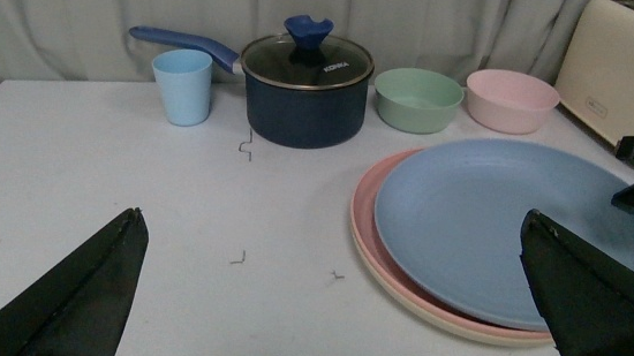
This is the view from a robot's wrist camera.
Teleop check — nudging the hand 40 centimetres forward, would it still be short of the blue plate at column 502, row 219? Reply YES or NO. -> NO.
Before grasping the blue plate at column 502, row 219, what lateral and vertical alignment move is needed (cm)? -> 20.8 centimetres to the right, 24.4 centimetres down.
